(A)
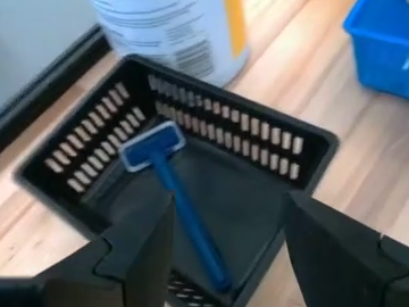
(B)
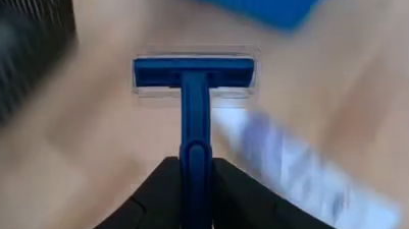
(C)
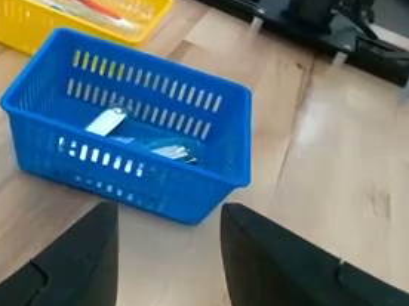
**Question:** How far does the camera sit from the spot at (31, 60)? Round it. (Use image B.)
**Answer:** 18 centimetres

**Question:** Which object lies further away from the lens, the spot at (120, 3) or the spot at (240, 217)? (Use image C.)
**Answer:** the spot at (120, 3)

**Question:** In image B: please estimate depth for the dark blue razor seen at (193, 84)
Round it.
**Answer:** 11 centimetres

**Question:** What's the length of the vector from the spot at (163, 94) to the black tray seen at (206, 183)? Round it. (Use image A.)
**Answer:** 7 centimetres

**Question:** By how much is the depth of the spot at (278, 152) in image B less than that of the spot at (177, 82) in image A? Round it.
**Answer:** 7 centimetres

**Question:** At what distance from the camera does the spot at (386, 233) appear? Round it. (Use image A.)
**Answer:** 21 centimetres

